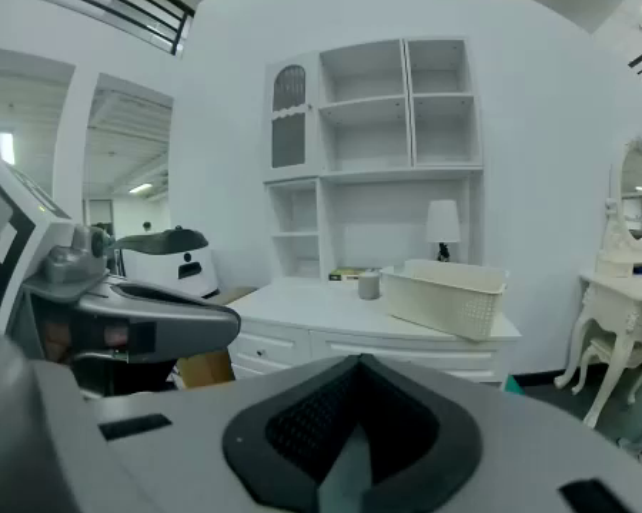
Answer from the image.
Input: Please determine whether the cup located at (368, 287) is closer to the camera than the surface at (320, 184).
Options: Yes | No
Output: Yes
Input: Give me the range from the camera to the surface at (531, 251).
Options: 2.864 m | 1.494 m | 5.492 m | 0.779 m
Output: 0.779 m
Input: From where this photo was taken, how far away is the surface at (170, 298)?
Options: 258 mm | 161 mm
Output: 161 mm
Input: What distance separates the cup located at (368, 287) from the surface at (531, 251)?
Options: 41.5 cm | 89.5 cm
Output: 89.5 cm
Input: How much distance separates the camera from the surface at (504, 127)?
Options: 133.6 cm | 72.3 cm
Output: 72.3 cm
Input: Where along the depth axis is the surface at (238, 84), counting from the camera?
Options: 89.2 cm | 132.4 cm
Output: 132.4 cm
